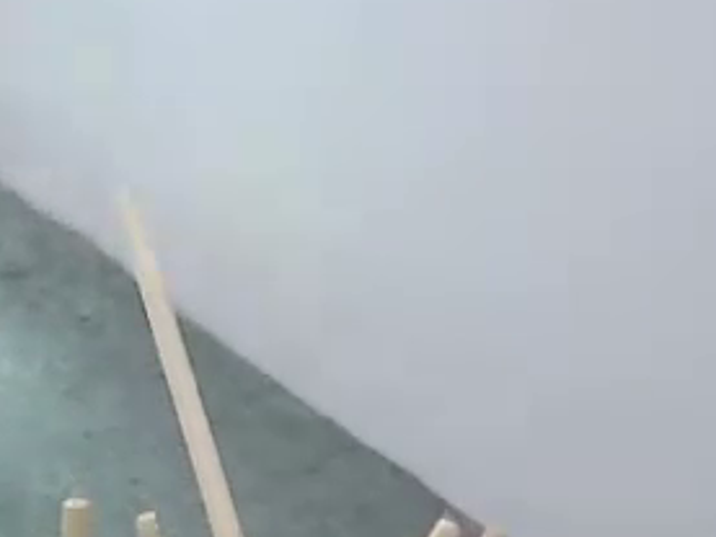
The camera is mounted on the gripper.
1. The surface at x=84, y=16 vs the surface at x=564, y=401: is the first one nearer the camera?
no
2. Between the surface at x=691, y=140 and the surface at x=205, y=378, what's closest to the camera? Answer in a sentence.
The surface at x=691, y=140 sits closer.
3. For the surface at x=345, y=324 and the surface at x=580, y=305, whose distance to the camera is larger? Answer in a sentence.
The surface at x=345, y=324 is deeper.
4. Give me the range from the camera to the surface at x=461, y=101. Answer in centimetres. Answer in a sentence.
It's 57.0cm away.
